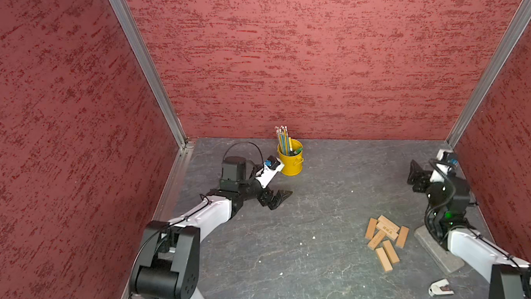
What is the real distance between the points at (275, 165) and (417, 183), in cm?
40.4
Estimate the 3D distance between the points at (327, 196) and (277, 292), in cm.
38.0
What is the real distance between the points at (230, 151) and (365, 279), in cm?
73.2
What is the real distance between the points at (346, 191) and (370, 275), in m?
0.317
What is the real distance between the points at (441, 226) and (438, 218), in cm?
2.3
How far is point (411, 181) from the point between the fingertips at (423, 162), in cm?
9.5
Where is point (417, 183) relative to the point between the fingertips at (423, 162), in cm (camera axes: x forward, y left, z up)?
-7.5, 4.9, -6.2
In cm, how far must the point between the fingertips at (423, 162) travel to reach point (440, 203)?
20.3
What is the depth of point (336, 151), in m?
1.206
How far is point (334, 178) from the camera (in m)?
1.114
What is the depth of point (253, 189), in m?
0.804
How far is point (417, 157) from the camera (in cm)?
119.2
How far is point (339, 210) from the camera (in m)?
1.019
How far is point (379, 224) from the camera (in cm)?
97.1
